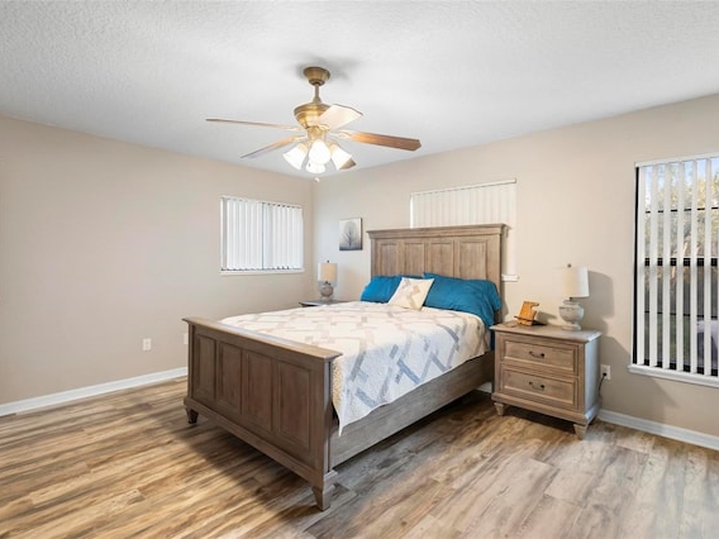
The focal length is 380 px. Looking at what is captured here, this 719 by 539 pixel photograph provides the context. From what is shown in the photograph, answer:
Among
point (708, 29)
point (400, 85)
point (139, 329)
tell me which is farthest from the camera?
point (139, 329)

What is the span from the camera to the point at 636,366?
2957 mm

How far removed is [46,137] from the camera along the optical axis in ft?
11.3

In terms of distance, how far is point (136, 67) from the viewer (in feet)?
7.84

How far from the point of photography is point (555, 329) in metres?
3.11

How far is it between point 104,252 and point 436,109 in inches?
132

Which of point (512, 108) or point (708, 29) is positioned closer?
point (708, 29)

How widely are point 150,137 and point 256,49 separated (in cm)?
214

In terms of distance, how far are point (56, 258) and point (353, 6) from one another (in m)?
3.39

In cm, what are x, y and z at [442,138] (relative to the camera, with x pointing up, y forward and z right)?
(127, 369, 81)

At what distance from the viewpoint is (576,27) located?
1.89 metres

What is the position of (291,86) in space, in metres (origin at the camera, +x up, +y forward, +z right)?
(1.24, 2.62, -0.46)

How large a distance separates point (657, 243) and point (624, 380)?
1107 millimetres

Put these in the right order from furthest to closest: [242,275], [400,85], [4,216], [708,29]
[242,275]
[4,216]
[400,85]
[708,29]

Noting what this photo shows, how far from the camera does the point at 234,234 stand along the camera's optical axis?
4826 mm

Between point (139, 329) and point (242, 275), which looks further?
point (242, 275)

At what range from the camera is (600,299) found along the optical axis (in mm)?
3126

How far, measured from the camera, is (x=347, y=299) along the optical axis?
5.22 m

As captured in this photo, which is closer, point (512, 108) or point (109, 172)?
point (512, 108)

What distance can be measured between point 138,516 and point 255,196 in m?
3.72

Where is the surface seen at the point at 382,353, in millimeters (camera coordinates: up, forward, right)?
(-520, 2360, 147)

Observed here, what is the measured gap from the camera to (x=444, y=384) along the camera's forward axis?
3.01 meters

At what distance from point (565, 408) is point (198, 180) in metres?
4.27
